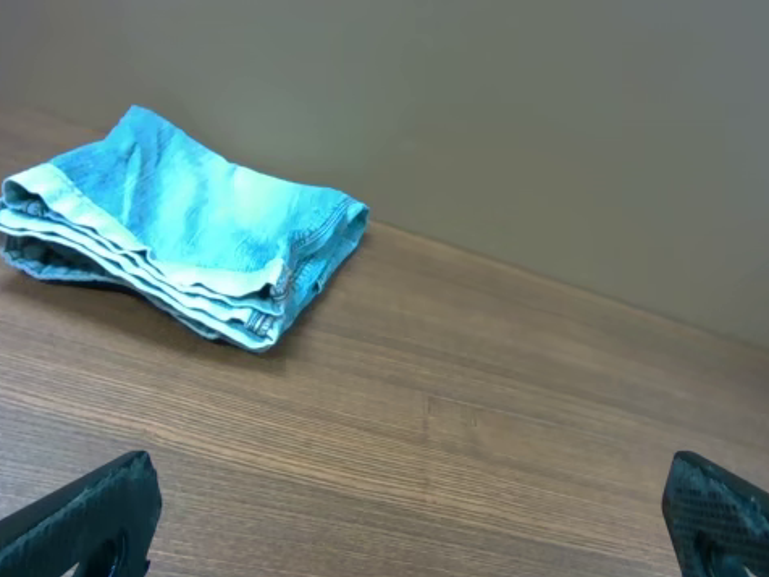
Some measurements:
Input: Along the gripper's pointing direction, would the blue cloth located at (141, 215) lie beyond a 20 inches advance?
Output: no
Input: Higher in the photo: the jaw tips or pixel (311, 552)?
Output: the jaw tips
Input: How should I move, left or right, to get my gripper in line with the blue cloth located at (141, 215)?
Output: left
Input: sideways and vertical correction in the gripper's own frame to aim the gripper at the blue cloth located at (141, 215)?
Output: left: 8.2 inches, down: 1.9 inches
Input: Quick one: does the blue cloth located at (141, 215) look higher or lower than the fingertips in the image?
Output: higher
